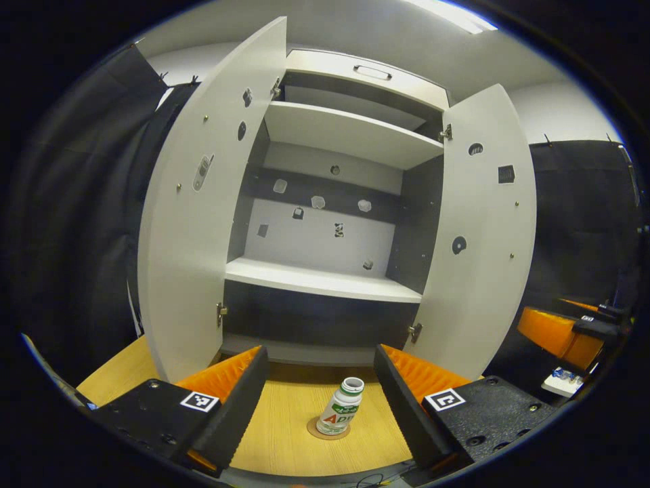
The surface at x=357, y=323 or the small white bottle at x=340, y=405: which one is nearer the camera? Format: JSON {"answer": "small white bottle at x=340, y=405"}
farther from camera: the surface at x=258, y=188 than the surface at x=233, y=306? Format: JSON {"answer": true}
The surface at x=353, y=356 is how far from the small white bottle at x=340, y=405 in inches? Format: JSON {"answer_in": 8.2}
